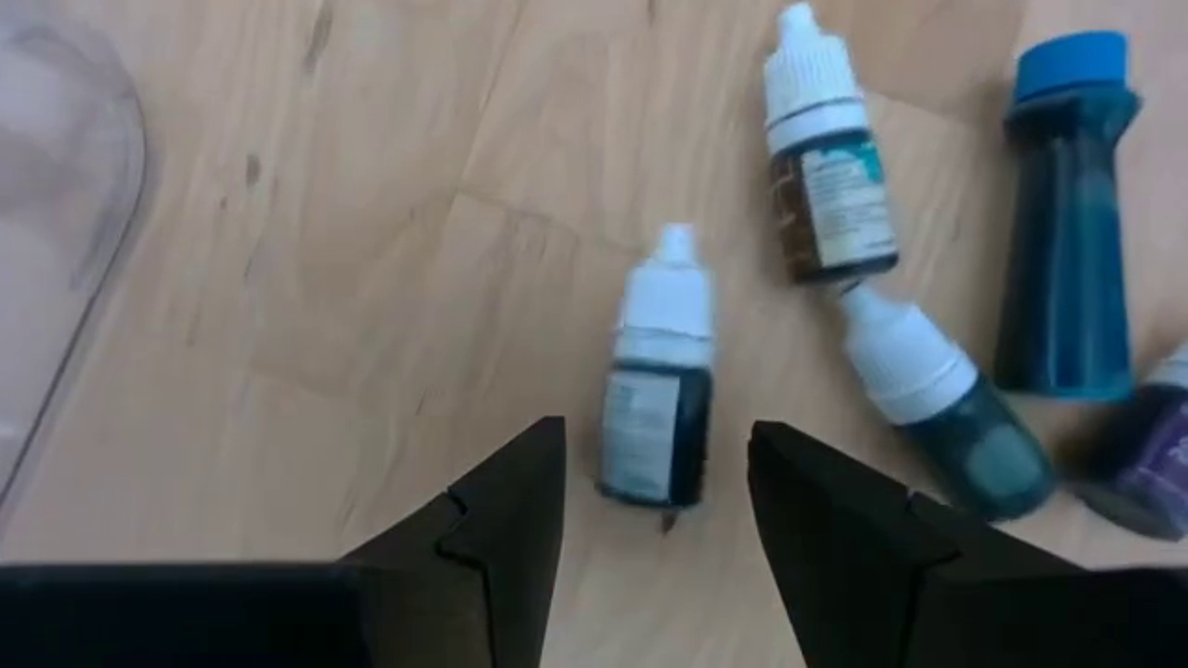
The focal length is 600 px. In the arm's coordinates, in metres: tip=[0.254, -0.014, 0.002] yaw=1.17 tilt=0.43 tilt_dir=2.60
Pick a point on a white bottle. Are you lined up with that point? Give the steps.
White bottle: at (661, 373)
Going straight down, the gripper lands at: (655, 440)
Offset right in the picture ≈ -0.001 m
Offset up in the picture ≈ 0.012 m
Picture right, in the arm's axes = (cos(yaw), sin(yaw)) = (cos(1.17), sin(1.17)) = (0.390, 0.921)
Picture up, in the arm's axes = (-sin(yaw), cos(yaw)) = (-0.921, 0.390)
Move = offset right × picture right + offset up × picture up = -0.001 × (0.390, 0.921) + 0.012 × (-0.921, 0.390) = (-0.011, 0.004) m
Target = tip + move = (0.254, -0.014) + (-0.011, 0.004) = (0.243, -0.010) m
Distance to move = √((-0.011)² + 0.004²) = 0.012 m
Lined up (within 0.02 m)? 0.012 < 0.02, so yes
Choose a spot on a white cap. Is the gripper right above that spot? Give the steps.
White cap: at (917, 372)
Going straight down, the gripper lands at: (655, 440)
Offset right in the picture ≈ 0.041 m
Offset up in the picture ≈ 0.012 m
Picture right, in the arm's axes = (cos(yaw), sin(yaw)) = (cos(1.17), sin(1.17)) = (0.390, 0.921)
Picture up, in the arm's axes = (-sin(yaw), cos(yaw)) = (-0.921, 0.390)
Move = offset right × picture right + offset up × picture up = 0.041 × (0.390, 0.921) + 0.012 × (-0.921, 0.390) = (0.005, 0.042) m
Target = tip + move = (0.254, -0.014) + (0.005, 0.042) = (0.259, 0.028) m
Distance to move = √(0.005² + 0.042²) = 0.042 m
Lined up (within 0.02 m)? 0.042 ≥ 0.02, so no
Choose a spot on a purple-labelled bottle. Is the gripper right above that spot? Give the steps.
Purple-labelled bottle: at (1133, 466)
Going straight down, the gripper lands at: (655, 440)
Offset right in the picture ≈ 0.081 m
Offset up in the picture ≈ -0.004 m
Picture right, in the arm's axes = (cos(yaw), sin(yaw)) = (cos(1.17), sin(1.17)) = (0.390, 0.921)
Picture up, in the arm's axes = (-sin(yaw), cos(yaw)) = (-0.921, 0.390)
Move = offset right × picture right + offset up × picture up = 0.081 × (0.390, 0.921) + (-0.004) × (-0.921, 0.390) = (0.035, 0.073) m
Target = tip + move = (0.254, -0.014) + (0.035, 0.073) = (0.289, 0.059) m
Distance to move = √(0.035² + 0.073²) = 0.081 m
Lined up (within 0.02 m)? 0.081 ≥ 0.02, so no
